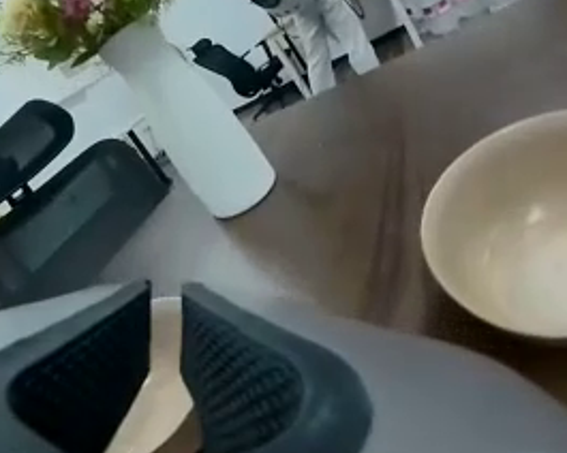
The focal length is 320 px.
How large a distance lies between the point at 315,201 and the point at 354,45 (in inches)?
69.25

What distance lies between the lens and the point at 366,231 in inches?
9.84

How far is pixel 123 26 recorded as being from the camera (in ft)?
0.766

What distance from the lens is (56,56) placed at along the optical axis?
227 mm

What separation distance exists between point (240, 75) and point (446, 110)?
2.801m

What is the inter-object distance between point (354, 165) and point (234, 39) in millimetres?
3206

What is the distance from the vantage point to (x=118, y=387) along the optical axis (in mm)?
94

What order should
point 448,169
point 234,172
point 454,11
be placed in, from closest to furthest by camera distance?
point 448,169
point 234,172
point 454,11

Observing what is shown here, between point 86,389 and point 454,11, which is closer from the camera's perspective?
point 86,389

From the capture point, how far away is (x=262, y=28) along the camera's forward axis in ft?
9.110

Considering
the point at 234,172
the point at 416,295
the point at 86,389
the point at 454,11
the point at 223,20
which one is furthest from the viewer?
the point at 223,20

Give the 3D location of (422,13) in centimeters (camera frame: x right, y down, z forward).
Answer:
(116.8, -148.4, 217.9)

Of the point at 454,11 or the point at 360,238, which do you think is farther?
the point at 454,11

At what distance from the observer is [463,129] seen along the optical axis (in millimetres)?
267

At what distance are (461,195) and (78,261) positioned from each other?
67.1 cm

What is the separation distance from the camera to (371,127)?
35.3 centimetres

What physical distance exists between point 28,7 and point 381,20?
309.2 centimetres

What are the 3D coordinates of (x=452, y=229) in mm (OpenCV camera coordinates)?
(80, 4, 161)

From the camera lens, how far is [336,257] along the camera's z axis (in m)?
0.248

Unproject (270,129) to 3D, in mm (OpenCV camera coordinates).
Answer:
(-16, -155, 520)

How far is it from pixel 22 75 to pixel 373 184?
3.805m

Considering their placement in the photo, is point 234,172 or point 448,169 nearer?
point 448,169

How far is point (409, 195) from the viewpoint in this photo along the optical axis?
0.828ft
